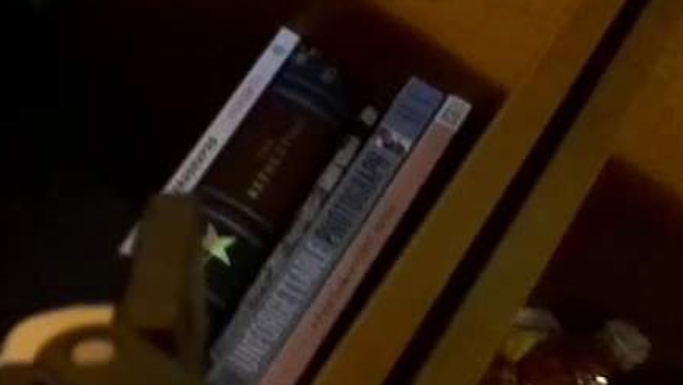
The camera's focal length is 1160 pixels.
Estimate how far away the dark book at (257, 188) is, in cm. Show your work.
Actual span ≈ 4.4 cm
Edge pixels: (215, 161), (296, 213)
Apparent span = √((296 − 215)² + (213 − 161)²) = 96 px
Depth = focal length × actual span ÷ apparent span = 1160 × 4.4 ÷ 96 = 53.2 cm
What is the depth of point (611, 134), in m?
0.408
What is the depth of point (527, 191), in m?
0.384
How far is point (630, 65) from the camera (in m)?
0.430
